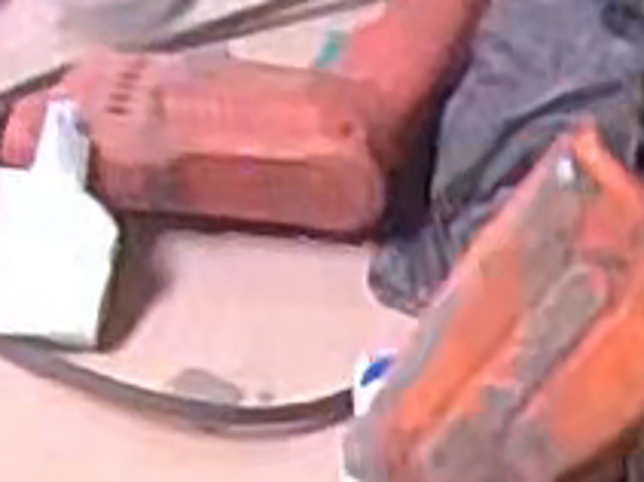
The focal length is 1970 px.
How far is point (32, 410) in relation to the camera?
80.4cm

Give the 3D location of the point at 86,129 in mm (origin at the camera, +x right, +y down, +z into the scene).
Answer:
(-96, -46, 829)

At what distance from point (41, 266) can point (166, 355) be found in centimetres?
6.6

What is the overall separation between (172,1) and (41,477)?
27.0cm

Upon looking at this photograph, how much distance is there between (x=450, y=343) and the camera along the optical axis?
416 mm

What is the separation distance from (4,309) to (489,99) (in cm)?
21.7

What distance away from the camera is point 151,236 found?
0.839 meters

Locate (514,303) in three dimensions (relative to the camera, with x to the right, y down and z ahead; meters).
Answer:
(0.039, 0.013, 0.402)

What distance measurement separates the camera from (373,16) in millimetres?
909

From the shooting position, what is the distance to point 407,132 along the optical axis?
2.775ft

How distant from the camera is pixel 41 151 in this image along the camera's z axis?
82.8 centimetres

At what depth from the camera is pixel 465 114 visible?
0.831m

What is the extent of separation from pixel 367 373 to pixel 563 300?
0.385 metres

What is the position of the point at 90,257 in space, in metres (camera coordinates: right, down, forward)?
(-0.094, 0.007, 0.828)

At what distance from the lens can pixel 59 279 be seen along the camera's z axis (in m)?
0.827

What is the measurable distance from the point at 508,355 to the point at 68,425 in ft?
1.366

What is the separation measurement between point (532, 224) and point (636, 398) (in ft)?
0.135

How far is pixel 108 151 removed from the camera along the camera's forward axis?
2.739 ft
